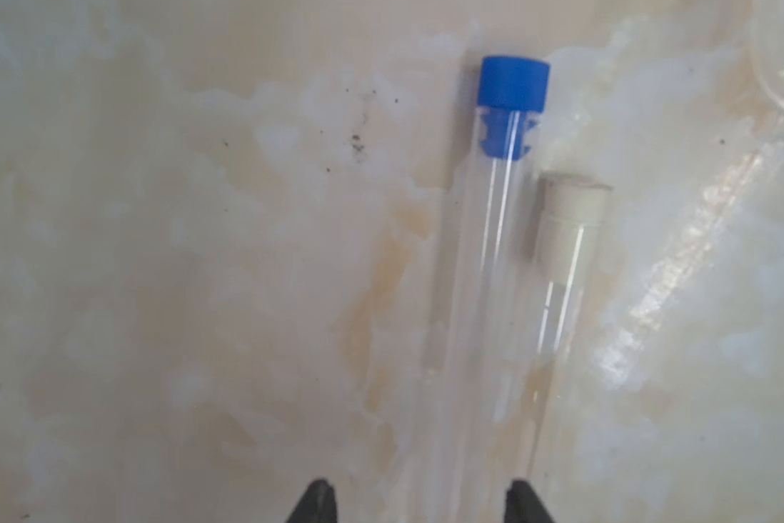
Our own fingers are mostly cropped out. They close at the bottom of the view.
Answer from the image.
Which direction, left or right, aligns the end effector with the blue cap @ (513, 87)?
Right

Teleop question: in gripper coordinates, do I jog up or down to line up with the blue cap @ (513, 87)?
Up

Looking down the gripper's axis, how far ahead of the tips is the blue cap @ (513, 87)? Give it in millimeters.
44 mm

